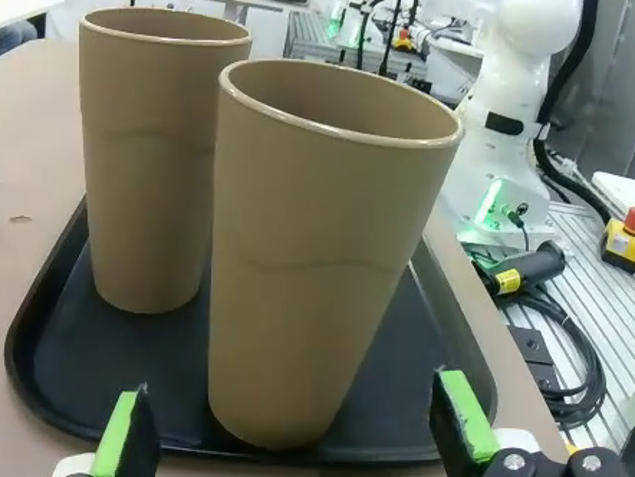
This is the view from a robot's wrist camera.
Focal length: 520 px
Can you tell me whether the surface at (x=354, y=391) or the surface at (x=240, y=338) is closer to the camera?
The surface at (x=240, y=338).
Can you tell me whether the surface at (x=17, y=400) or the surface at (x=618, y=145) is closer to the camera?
The surface at (x=17, y=400).
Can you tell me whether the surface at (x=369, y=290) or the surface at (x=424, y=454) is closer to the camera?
The surface at (x=369, y=290).
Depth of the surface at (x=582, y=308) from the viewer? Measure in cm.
67.1 centimetres.
